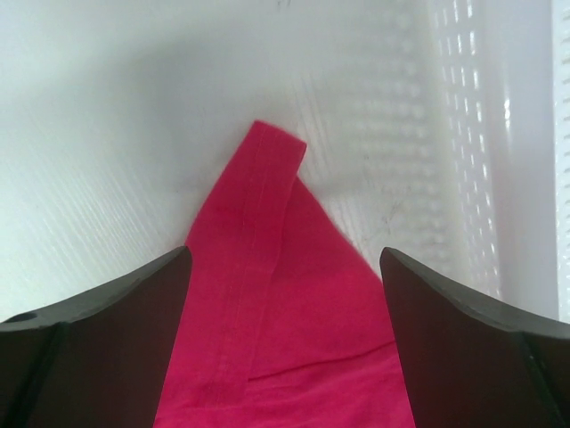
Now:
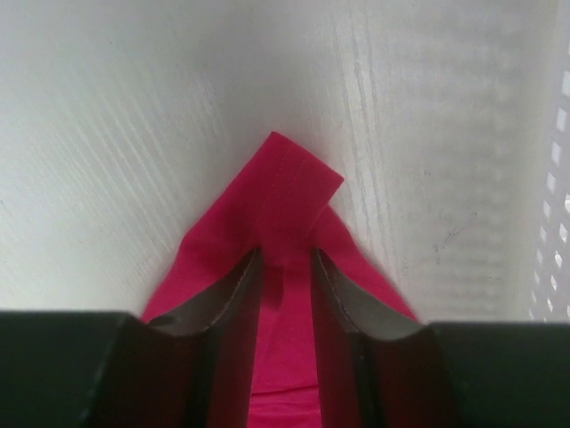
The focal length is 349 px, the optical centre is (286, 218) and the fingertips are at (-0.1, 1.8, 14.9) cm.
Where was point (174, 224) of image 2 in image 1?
[177, 216]
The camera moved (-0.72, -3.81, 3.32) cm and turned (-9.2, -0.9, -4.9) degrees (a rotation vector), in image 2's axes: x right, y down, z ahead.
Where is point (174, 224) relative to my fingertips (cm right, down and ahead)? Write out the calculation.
Match in image 1: (177, 216)
Lens distortion: small
Without the rotation = (177, 216) rotated by (9.2, 0.9, 4.9) degrees = (184, 150)
Parallax in y = 150 - 224 = -74 px
Pixels from centre = 150 - 218 = -68 px
Depth = (focal length × move down - pixels from centre × move ahead) / parallax = (349 × (-3.81) - (-68) × 3.32) / (-74) = (-1329.69 - (-225.76)) / (-74) = -1103.93 / (-74) = 14.9 cm
Right of the camera = (x - centre x) × depth / focal length = (174 - 286) × 14.9 / 349 = -4.8 cm
Down from the camera = (y - centre y) × depth / focal length = (224 - 218) × 14.9 / 349 = 0.3 cm
Offset = (right, down, depth) - fingertips = (-4.8, 0.3, 14.9) - (-0.1, 1.8, 14.9) = (-4.7, -1.5, 0.0) cm
Between the fingers? maybe
